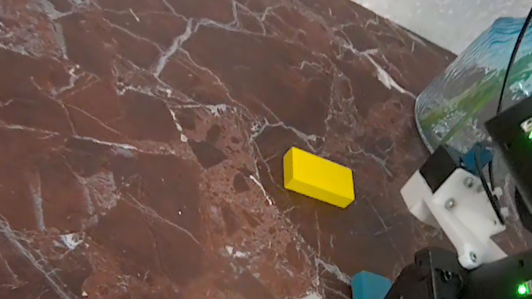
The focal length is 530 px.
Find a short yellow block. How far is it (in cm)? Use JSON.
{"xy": [321, 179], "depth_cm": 43.6}
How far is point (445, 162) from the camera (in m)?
0.360
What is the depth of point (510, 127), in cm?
25.4
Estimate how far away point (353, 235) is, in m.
0.447
